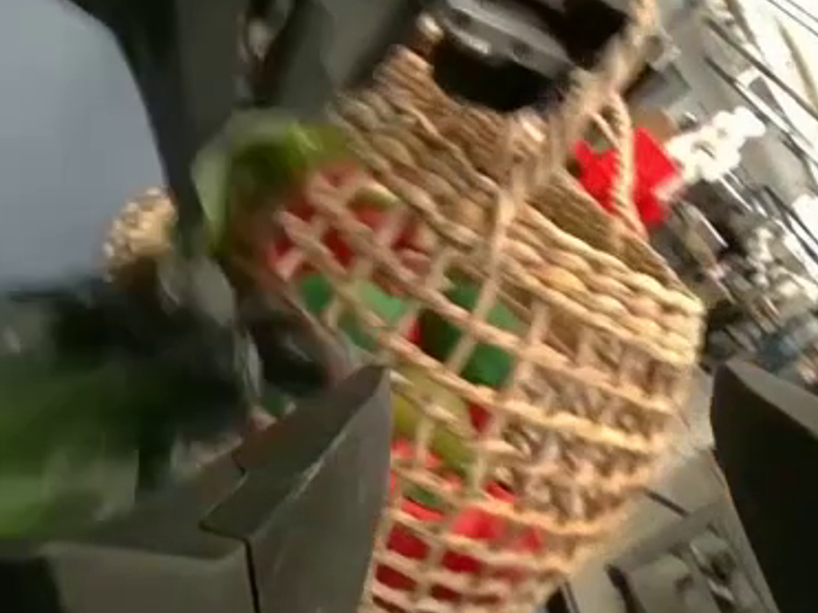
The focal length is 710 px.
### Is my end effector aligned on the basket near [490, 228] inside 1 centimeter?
Nope.

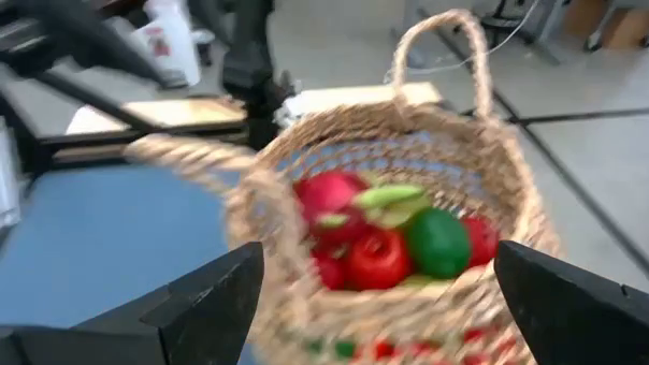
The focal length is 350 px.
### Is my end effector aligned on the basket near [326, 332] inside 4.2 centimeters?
Nope.

